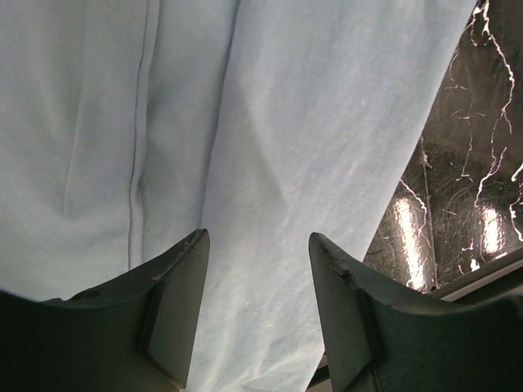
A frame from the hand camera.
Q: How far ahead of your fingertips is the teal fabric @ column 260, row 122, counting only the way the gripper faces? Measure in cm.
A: 4.9
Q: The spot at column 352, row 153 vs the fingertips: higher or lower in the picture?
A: higher
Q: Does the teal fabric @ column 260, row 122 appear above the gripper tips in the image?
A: yes
